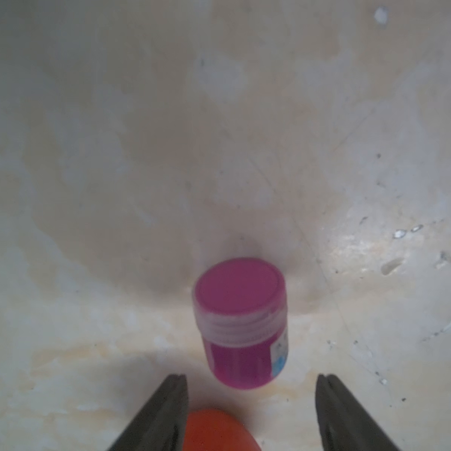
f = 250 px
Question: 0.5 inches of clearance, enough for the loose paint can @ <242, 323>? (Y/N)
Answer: N

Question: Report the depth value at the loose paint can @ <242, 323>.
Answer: 3.1 inches

